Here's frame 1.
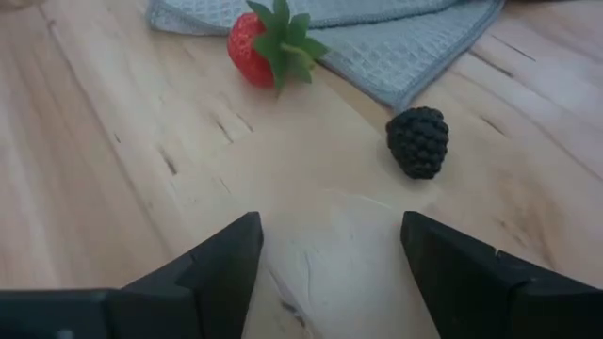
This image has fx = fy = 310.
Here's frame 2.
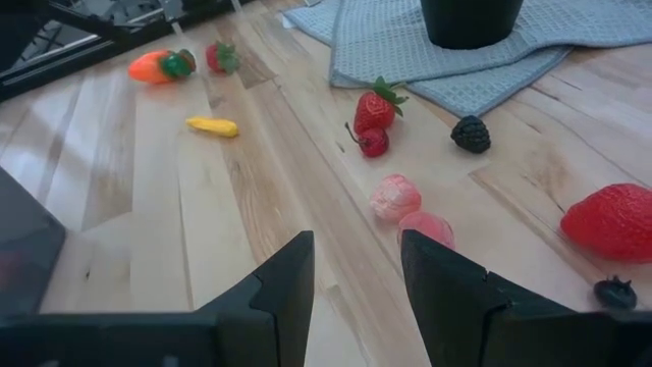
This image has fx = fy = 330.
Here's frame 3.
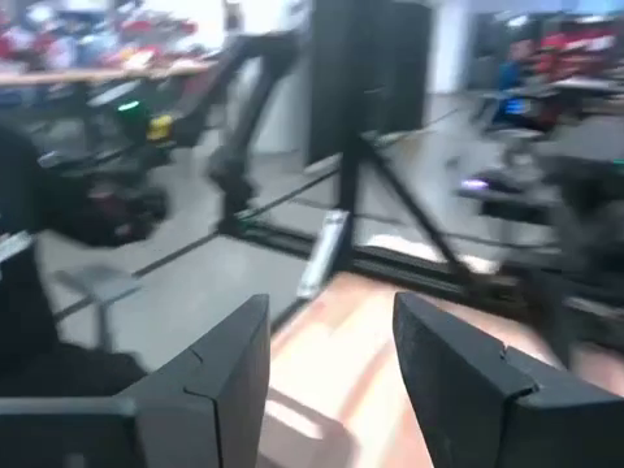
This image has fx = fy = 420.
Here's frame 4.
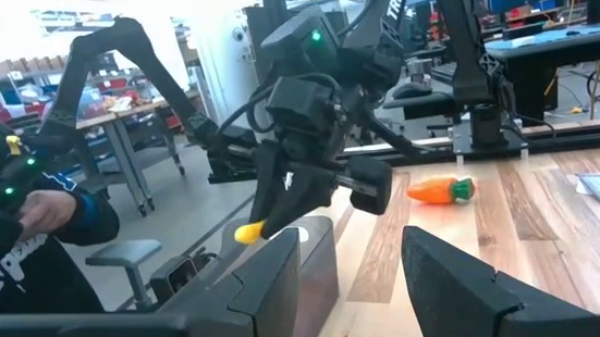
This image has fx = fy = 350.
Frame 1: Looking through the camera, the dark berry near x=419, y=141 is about 11.1 cm away.
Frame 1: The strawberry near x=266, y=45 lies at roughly 12.6 cm from the camera.
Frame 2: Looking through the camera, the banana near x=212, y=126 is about 32.0 cm away.
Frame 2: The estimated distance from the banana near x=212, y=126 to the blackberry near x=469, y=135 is 23.0 cm.
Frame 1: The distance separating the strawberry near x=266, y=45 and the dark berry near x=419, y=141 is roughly 7.2 cm.
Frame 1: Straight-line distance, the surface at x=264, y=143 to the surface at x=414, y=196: 6.5 cm.
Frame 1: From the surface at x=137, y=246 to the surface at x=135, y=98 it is 7.4 cm.
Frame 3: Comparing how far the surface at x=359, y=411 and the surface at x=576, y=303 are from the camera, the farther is the surface at x=359, y=411.
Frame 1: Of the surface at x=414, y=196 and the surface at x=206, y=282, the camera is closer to the surface at x=206, y=282.
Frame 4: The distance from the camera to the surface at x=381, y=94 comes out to 40.7 cm.
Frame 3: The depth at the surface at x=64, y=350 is 81.7 cm.
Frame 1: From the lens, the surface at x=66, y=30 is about 17.1 cm away.
